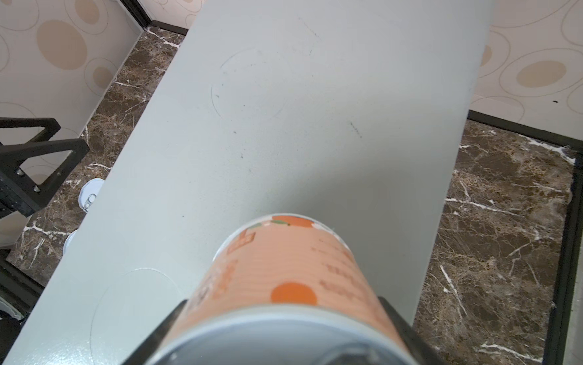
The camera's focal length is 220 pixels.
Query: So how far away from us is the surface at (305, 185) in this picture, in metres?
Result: 0.138 m
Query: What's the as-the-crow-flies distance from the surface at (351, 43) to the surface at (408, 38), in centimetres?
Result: 3.8 cm
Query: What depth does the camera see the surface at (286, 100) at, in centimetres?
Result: 15.4 cm
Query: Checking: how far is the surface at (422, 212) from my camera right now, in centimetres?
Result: 12.8 cm
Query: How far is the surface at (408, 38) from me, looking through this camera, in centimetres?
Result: 15.6 cm
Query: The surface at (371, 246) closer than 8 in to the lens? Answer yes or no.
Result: yes
